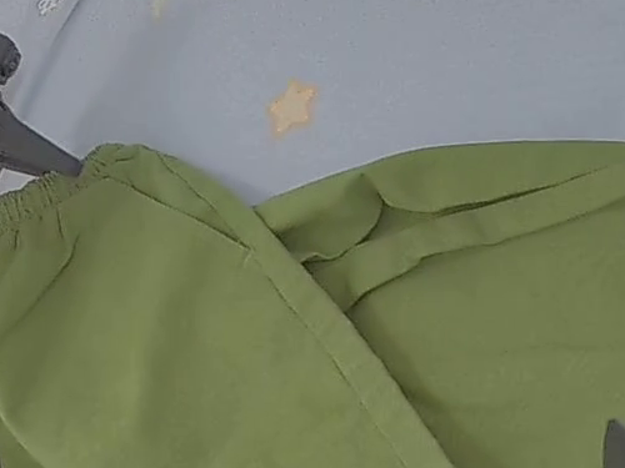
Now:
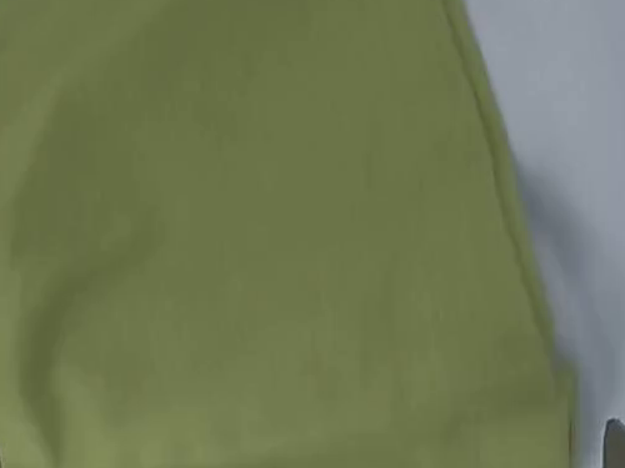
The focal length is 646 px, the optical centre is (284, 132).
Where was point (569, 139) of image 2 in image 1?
out of view
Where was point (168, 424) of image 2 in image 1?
[427, 162]
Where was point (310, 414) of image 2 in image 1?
[531, 158]
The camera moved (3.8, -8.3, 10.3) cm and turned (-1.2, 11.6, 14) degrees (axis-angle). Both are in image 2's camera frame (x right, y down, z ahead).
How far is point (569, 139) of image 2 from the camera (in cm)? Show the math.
Same point in image 1: out of view, so can't triangulate
Estimated depth: about 16.4 cm
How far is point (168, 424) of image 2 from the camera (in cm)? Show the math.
Same point in image 1: (427, 162)
Lens distortion: too large to triangulate
Estimated depth: about 17.0 cm
